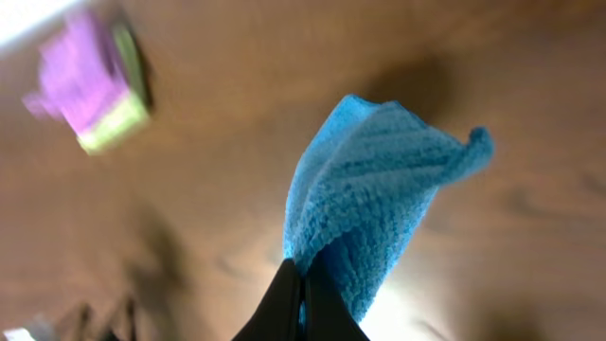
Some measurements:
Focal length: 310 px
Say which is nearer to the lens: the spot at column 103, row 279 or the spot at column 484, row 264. the spot at column 484, row 264
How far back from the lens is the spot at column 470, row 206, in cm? about 38.2 cm
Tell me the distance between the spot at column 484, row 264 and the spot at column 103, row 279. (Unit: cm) about 65.1 cm
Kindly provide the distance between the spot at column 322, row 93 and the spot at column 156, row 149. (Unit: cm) about 31.6 cm
